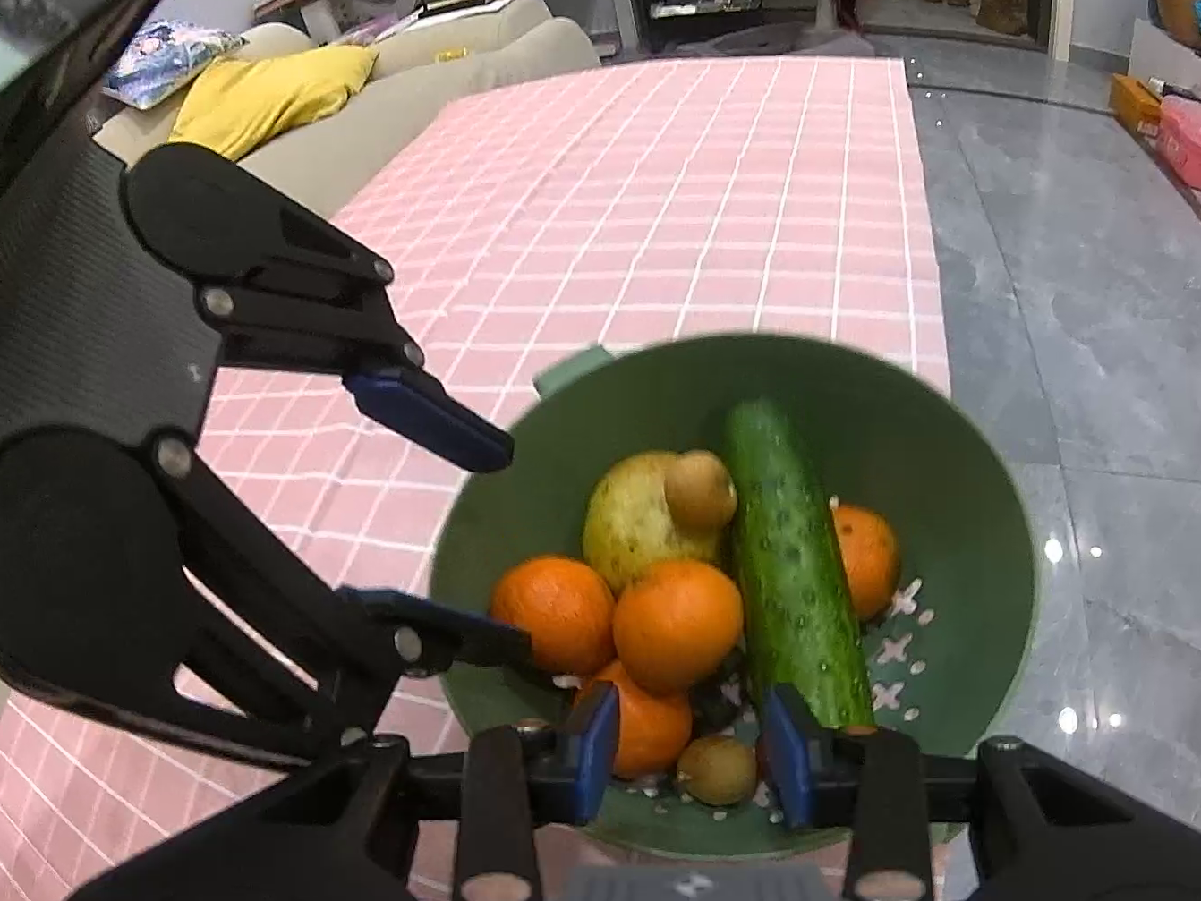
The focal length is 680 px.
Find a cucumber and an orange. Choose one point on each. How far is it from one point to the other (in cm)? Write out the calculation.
Cucumber: pixel (801, 629), depth ≈ 20.3 cm
Orange: pixel (677, 621), depth ≈ 20.4 cm
Offset across the image ≈ 3.8 cm
Depth offset = 20.4 − 20.3 = 0.1 cm
Distance = √(offset across the image² + depth offset²) = √(3.8² + 0.1²) = 3.8 cm
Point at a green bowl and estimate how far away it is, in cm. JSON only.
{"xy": [890, 447], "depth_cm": 25.4}
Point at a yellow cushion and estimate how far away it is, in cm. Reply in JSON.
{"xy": [239, 104], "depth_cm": 89.4}
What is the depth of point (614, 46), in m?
2.143
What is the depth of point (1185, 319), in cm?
93.9
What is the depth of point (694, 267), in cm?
43.7
